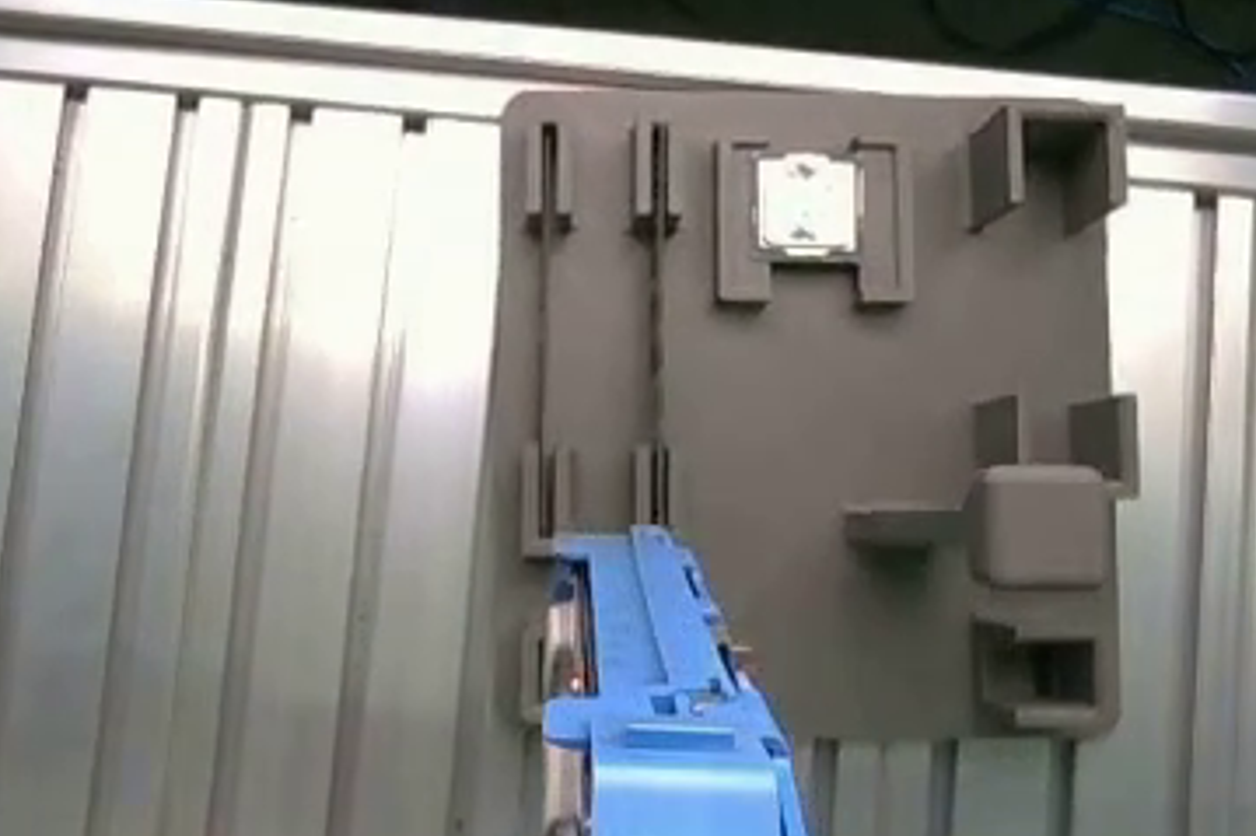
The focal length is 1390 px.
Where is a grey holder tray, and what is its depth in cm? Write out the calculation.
Pixel: (802, 323)
Opposite edges: (491, 417), (1131, 417)
Apparent size = 1131 − 491 = 640 px
True size ≈ 20.2 cm
Distance = focal length × true size ÷ apparent size = 1390 × 20.2 ÷ 640 = 43.9 cm
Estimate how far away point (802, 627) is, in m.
0.46
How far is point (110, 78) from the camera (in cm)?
48.0
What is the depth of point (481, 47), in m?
0.48
